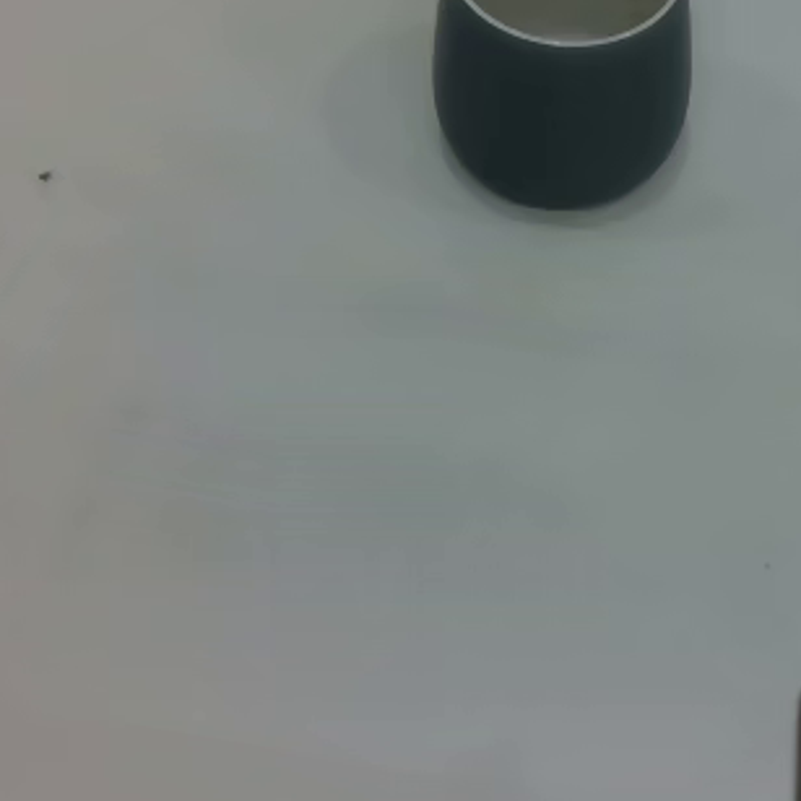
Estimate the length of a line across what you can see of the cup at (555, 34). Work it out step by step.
Real size ≈ 8.7 cm
Endpoints: (438, 26), (687, 43)
Size in pixels = √((687 - 438)² + (43 - 26)²) = 250 px
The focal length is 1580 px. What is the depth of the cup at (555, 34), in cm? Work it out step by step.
Distance = focal length · real size / size in pixels = 1580 · 8.7 / 250 = 55.0 cm
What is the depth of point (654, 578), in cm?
50.3
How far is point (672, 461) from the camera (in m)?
0.525
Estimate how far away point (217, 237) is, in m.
0.567
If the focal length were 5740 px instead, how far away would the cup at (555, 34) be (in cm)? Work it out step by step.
Distance = focal length · real size / size in pixels = 5740 · 8.7 / 250 = 199.8 cm
